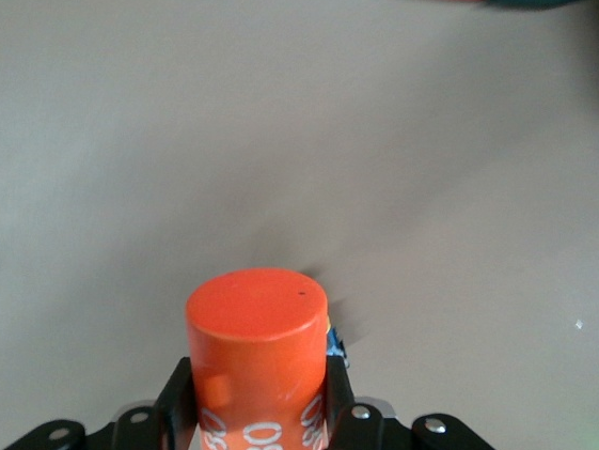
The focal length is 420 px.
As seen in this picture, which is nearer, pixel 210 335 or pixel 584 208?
pixel 210 335

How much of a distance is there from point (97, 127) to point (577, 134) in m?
0.310

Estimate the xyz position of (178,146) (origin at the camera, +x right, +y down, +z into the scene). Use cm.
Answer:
(-7.6, -4.9, 25.9)

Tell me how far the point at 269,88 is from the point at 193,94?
0.046 m

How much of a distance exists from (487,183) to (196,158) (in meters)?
0.197

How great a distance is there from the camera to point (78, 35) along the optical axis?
229 mm

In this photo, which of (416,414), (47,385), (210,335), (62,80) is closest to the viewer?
(210,335)

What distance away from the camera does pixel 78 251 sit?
282 mm

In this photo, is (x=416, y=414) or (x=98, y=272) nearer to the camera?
(x=98, y=272)

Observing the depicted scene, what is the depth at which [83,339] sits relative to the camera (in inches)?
12.28

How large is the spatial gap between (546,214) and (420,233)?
0.092 m

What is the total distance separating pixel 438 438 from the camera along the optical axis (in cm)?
10.3

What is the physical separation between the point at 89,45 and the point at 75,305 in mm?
181

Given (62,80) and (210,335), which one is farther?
(62,80)

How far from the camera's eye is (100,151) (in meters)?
0.256

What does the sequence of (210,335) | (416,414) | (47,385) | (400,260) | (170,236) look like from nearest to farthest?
(210,335) < (170,236) < (400,260) < (47,385) < (416,414)

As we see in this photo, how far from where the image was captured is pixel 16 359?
1.033ft

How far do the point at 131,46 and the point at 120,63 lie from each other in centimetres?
1.2

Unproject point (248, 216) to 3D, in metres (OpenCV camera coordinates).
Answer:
(-0.035, -0.006, 0.282)

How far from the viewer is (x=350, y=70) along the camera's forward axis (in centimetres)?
24.9

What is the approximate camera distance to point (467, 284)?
0.319 meters

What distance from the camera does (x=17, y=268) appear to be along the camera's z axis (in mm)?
284

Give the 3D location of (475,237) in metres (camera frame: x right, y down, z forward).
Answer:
(0.128, 0.009, 0.303)
